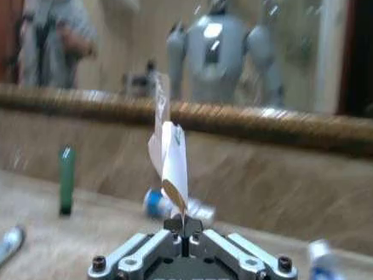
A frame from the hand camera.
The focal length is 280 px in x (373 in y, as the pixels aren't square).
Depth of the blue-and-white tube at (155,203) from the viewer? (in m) Around 0.55 m.
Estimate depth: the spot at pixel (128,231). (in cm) Around 49 cm.
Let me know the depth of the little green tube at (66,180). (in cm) Around 51 cm.
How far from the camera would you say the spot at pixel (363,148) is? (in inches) Around 19 in.
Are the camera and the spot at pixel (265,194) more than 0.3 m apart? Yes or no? Yes.
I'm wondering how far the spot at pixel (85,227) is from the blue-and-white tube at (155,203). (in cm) Around 13 cm.
